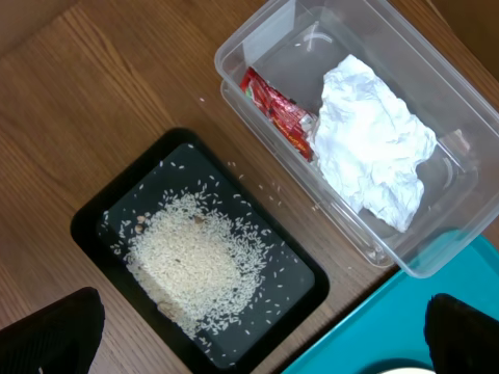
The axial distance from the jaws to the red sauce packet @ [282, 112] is fourteen inches.
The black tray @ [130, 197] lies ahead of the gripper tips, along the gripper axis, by twelve inches.
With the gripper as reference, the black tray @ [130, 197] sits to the left.
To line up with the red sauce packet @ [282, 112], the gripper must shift right.
